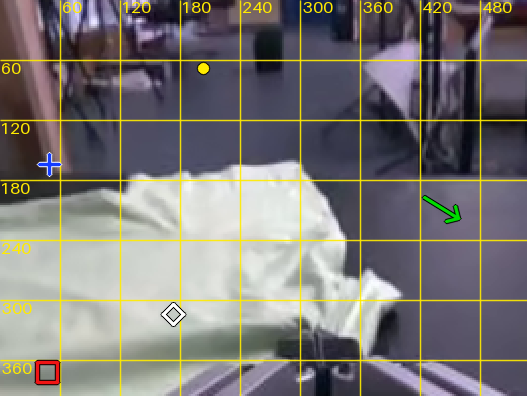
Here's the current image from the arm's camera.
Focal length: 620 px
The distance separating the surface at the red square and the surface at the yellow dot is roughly five hundred twenty-four centimetres.
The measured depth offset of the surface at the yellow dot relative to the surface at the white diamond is five hundred four centimetres.
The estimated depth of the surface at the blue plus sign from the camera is one hundred seventeen centimetres.
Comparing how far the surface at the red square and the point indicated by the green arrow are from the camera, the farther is the point indicated by the green arrow.
